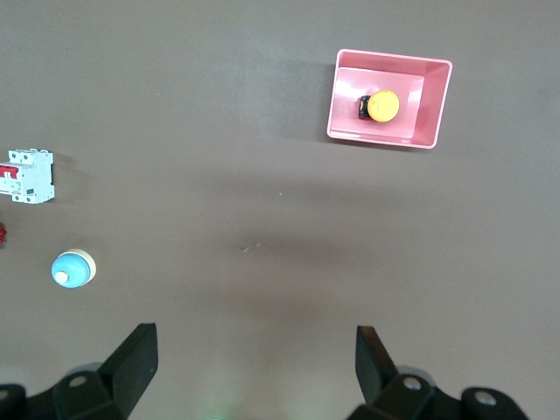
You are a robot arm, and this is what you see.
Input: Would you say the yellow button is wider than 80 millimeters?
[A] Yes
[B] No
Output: [B] No
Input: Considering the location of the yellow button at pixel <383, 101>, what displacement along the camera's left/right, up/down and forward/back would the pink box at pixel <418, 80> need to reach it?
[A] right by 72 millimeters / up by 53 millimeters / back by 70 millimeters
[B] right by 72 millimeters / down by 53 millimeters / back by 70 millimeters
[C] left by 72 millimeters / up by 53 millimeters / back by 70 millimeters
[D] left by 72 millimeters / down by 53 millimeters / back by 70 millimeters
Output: [D] left by 72 millimeters / down by 53 millimeters / back by 70 millimeters
